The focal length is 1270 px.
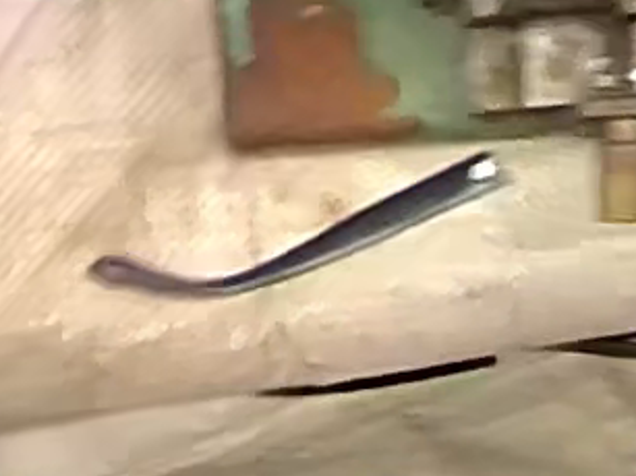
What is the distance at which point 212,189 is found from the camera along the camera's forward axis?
0.45 metres

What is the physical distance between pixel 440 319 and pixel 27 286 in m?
0.14

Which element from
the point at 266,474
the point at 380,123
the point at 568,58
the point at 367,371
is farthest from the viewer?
the point at 266,474

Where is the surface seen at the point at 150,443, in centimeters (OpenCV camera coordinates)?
(-7.3, 8.9, 54.8)

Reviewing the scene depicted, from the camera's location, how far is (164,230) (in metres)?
0.45

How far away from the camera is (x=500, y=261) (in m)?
0.43

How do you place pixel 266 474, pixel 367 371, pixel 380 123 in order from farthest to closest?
pixel 266 474
pixel 367 371
pixel 380 123

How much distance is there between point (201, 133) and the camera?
0.45m

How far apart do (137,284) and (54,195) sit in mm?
42

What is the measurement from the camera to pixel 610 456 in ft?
1.62

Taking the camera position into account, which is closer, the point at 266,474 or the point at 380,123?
the point at 380,123

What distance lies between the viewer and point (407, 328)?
0.44 m

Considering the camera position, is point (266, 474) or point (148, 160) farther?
point (266, 474)

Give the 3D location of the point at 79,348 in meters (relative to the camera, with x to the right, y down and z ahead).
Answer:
(-0.082, 0.038, 0.437)

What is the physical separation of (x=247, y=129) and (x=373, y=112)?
0.137ft

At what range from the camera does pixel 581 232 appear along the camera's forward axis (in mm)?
428

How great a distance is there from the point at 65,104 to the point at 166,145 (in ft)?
0.12

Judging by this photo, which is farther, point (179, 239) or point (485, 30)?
point (179, 239)

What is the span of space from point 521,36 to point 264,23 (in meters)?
0.09

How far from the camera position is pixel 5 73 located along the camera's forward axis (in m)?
0.43

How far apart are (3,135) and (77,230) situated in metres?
0.04

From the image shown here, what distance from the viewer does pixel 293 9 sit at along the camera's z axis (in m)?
0.41

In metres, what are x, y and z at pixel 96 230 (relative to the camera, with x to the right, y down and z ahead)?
(-0.076, -0.003, 0.436)
